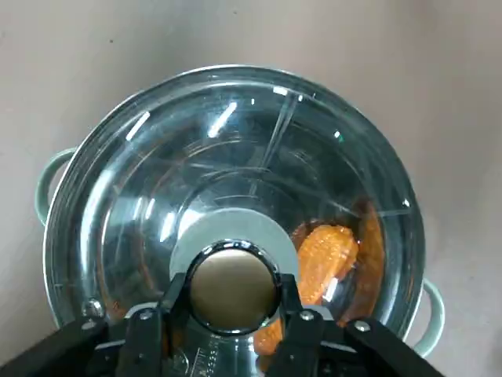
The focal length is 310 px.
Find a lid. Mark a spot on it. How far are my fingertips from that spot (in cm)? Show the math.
Where the fingertips would meet: at (236, 291), depth ≈ 15.6 cm
Lid: at (252, 156), depth ≈ 19.8 cm
Forward = object depth - fingertip depth = 19.8 - 15.6 = 4.2 cm
Right of the fingertips ≈ 0.8 cm
Down from the fingertips ≈ -7.4 cm
Distance = sqrt(forward^2 + right^2 + down^2) = sqrt(4.2^2 + 0.8^2 + (-7.4)^2) = 8.5 cm
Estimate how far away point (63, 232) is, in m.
0.180
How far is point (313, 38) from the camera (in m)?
0.340
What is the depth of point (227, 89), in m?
0.179
